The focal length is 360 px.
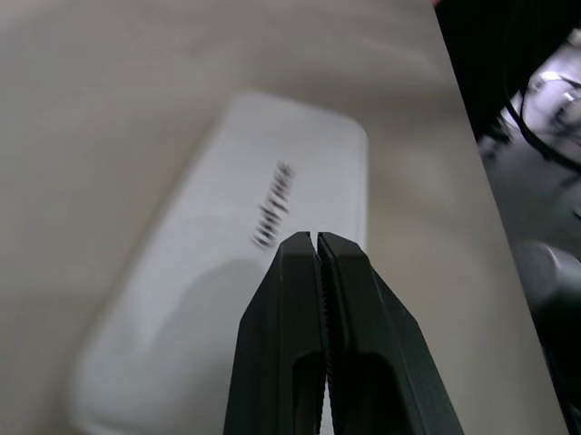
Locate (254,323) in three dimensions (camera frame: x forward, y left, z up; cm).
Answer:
(6.4, 0.6, -1.9)

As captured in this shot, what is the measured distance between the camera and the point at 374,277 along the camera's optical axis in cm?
7.2

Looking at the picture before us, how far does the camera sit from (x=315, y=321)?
2.47 inches

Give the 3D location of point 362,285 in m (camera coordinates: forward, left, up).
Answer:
(0.069, -0.014, -0.013)

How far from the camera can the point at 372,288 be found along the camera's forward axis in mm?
69

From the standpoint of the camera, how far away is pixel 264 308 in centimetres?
6.6

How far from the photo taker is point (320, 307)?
0.065 meters

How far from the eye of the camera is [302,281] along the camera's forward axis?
2.72 inches

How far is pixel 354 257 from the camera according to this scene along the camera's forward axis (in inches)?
3.00

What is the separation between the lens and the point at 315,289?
6.8 cm

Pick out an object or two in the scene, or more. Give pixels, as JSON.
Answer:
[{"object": "lid", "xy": [262, 227]}]
